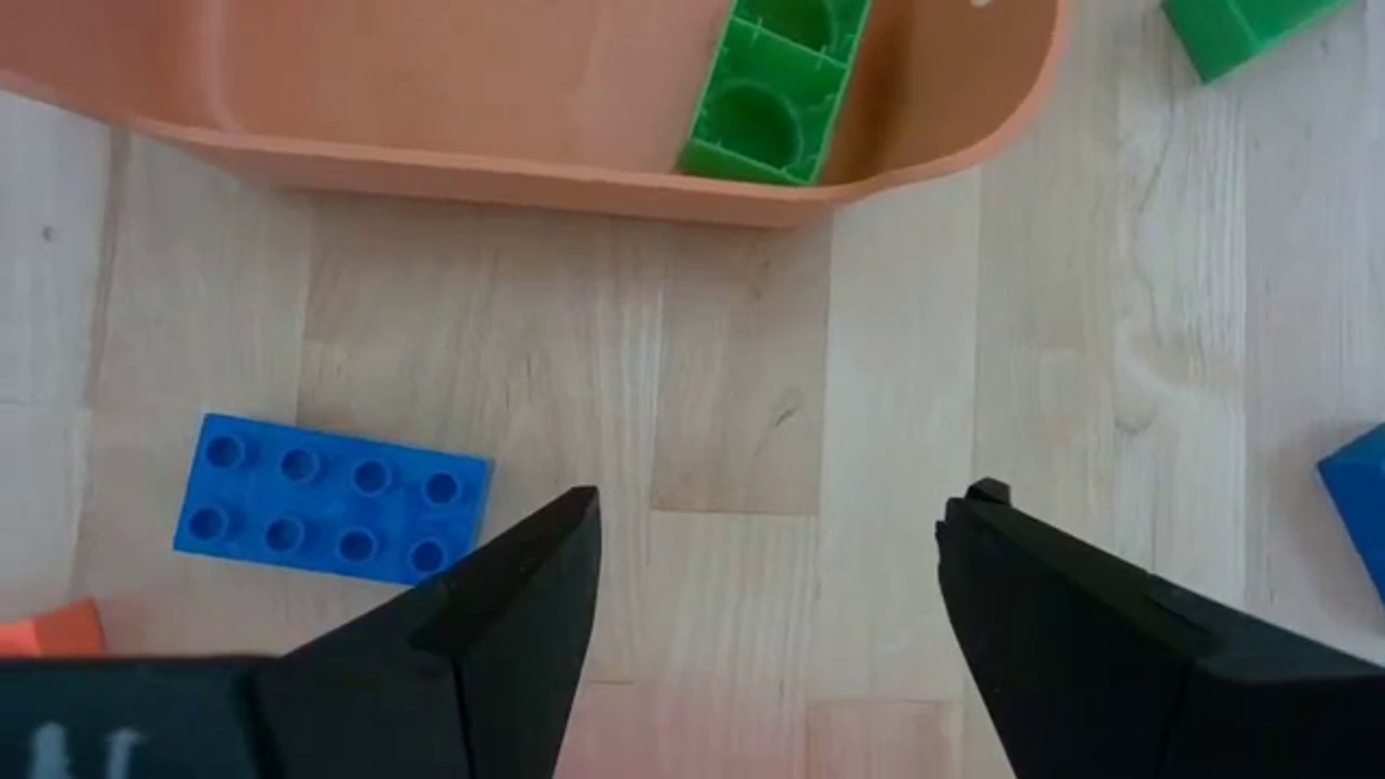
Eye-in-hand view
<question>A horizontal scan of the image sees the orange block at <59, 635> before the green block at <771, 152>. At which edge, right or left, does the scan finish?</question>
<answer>right</answer>
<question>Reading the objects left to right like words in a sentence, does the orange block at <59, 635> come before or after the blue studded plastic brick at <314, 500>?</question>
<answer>before</answer>
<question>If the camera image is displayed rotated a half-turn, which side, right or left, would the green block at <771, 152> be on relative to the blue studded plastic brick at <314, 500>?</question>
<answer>left</answer>
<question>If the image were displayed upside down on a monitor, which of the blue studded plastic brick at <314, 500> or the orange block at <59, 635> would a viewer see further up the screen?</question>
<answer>the orange block</answer>
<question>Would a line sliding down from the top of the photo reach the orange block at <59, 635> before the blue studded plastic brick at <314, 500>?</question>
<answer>no</answer>
